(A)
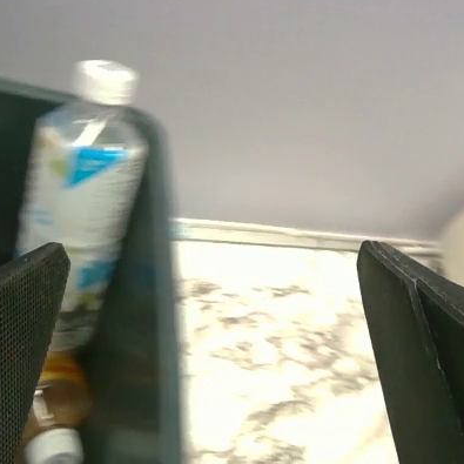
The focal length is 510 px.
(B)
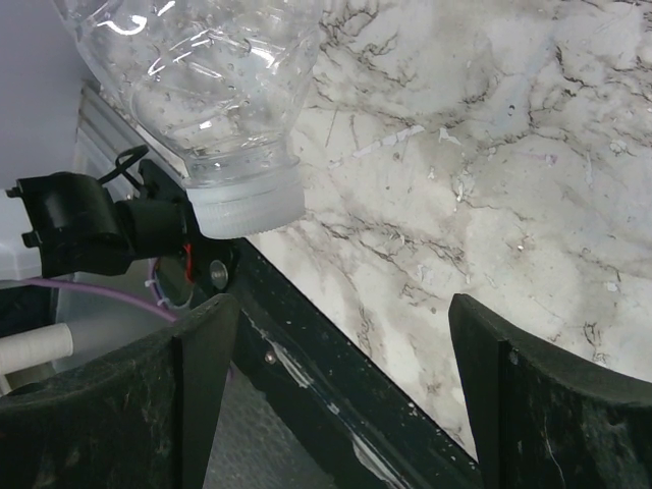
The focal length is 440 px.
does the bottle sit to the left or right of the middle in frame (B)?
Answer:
left
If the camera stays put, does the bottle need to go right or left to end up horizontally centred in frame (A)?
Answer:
right
